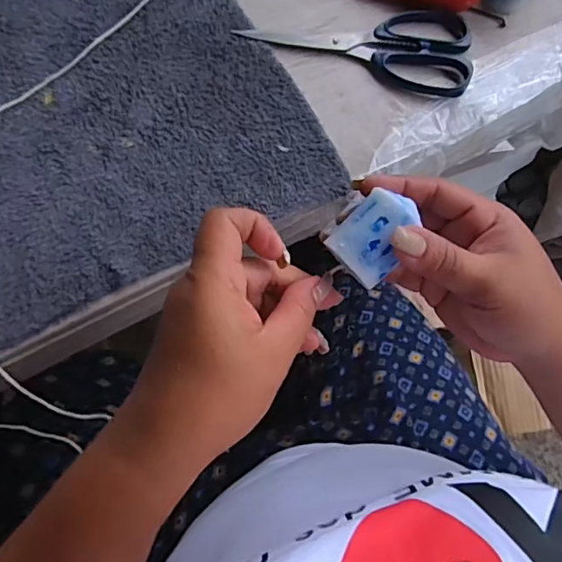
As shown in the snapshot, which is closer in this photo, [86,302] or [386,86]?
[86,302]

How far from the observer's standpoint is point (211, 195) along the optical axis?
35.2 centimetres

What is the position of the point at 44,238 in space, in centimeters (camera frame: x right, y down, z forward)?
(-15.2, -2.9, 34.2)

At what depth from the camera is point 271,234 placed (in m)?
0.252

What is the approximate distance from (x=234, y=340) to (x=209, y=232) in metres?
0.051

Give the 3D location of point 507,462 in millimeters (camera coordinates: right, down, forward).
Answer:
(181, 143, 414)

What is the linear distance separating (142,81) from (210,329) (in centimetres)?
24.3

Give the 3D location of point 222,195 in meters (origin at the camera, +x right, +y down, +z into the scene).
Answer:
(-0.040, -0.059, 0.352)

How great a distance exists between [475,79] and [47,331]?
35.2 cm

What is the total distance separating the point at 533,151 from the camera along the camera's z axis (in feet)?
1.692

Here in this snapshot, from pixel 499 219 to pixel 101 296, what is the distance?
0.242 meters

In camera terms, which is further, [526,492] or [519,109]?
[519,109]

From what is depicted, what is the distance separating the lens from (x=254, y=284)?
0.261 m

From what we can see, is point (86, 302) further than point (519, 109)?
No

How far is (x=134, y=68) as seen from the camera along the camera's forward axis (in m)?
0.385

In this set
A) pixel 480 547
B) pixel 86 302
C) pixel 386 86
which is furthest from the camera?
pixel 386 86

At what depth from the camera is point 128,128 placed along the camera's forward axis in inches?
14.49

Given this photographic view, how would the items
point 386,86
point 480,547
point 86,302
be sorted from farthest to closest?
1. point 386,86
2. point 86,302
3. point 480,547

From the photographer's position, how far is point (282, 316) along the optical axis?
251mm

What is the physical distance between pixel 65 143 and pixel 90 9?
0.418ft

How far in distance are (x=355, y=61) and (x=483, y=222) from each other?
0.192 m

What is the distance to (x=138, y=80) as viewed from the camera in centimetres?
38.1

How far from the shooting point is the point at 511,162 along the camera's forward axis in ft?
1.703
